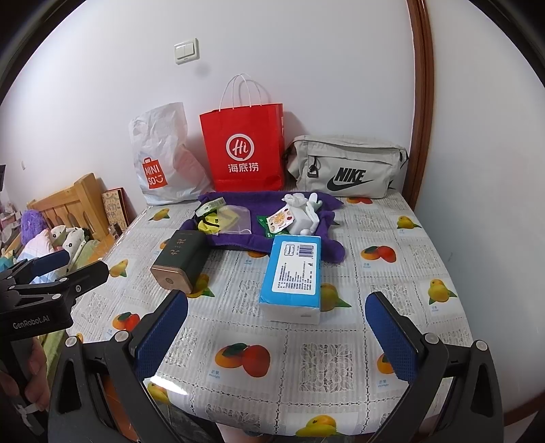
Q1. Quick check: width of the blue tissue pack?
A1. ~0.089 metres

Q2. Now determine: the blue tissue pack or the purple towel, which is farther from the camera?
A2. the purple towel

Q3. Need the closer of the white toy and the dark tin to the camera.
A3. the dark tin

